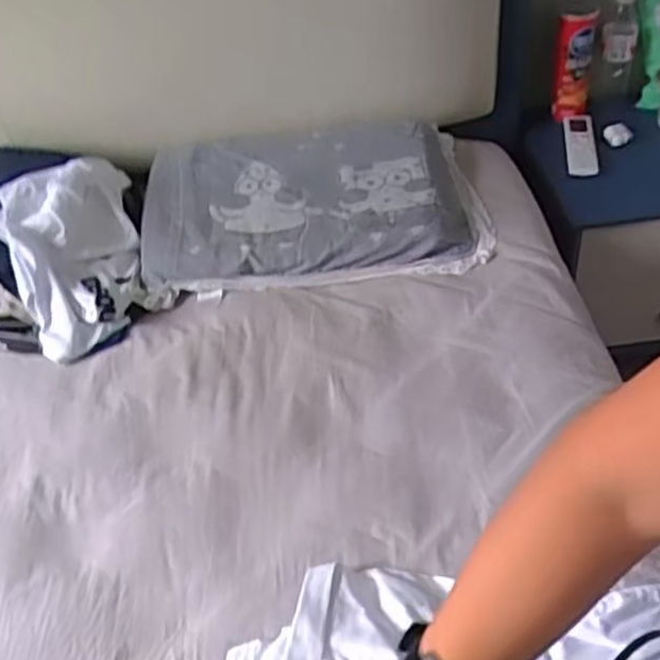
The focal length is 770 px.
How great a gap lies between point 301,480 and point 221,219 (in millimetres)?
505

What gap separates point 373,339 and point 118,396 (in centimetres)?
36.9

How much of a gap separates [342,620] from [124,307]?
62.1 centimetres

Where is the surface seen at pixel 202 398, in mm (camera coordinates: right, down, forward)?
(-176, 94, 1058)

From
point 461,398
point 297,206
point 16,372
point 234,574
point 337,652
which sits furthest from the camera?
point 297,206

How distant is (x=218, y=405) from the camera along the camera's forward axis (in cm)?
104.7

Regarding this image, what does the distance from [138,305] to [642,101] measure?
3.239 ft

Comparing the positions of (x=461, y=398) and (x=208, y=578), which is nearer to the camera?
(x=208, y=578)

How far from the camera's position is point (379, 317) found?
1.151 meters

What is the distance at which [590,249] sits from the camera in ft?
4.270

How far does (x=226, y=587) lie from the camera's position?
0.860 m

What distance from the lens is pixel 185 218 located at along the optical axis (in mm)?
1259

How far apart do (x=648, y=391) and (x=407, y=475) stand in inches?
24.62

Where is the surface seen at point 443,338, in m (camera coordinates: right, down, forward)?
(0.161, 0.012, 1.088)

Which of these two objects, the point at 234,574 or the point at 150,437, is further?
the point at 150,437

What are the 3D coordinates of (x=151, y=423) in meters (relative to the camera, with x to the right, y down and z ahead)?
(-0.241, 0.126, 1.033)

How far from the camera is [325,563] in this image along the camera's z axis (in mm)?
854

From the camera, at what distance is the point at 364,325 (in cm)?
114.2

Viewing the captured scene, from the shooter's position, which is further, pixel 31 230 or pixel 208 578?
pixel 31 230

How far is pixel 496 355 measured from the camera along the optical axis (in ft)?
3.428

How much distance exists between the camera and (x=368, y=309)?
1.168 m

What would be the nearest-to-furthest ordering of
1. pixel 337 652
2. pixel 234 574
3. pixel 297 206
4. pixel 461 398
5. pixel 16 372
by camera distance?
pixel 337 652
pixel 234 574
pixel 461 398
pixel 16 372
pixel 297 206

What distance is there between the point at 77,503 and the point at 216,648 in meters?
0.278
